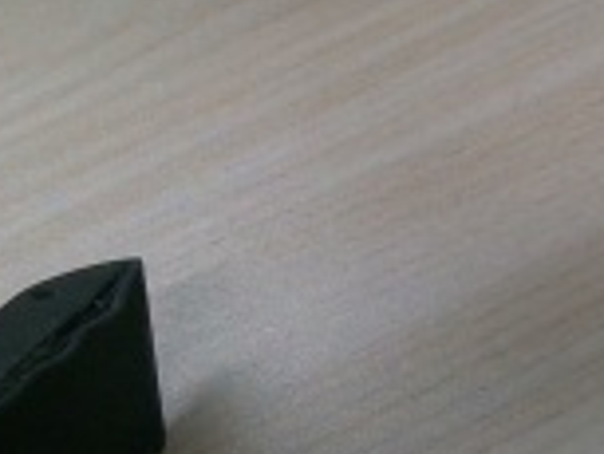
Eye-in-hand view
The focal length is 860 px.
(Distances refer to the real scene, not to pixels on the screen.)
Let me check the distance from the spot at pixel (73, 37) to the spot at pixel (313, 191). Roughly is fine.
Roughly 5 cm.
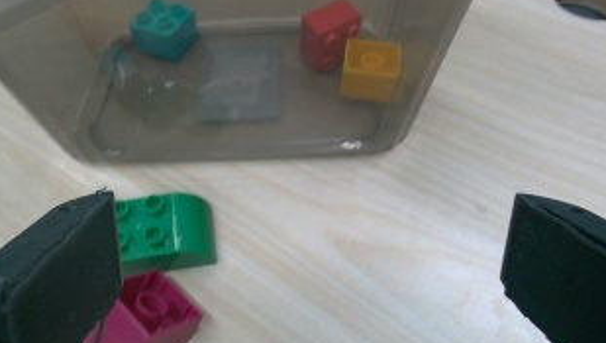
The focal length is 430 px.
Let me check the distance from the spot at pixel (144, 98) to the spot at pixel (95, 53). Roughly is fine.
Roughly 3 cm.
